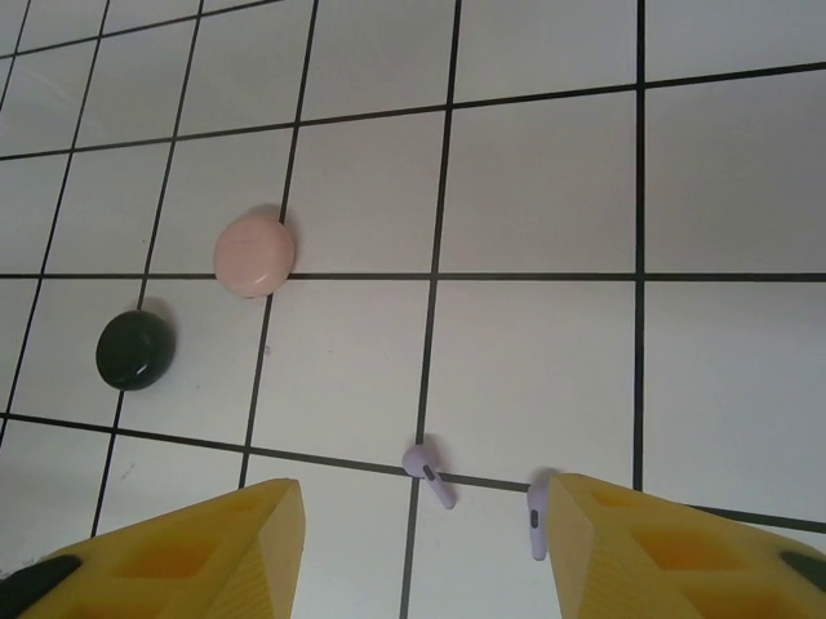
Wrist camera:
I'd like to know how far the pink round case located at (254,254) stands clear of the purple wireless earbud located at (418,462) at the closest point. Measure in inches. 4.6 inches
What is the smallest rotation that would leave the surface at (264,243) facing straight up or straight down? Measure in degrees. 12 deg
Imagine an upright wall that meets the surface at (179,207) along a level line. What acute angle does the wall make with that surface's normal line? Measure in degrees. 0 deg
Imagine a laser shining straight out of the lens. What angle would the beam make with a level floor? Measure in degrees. 67 deg
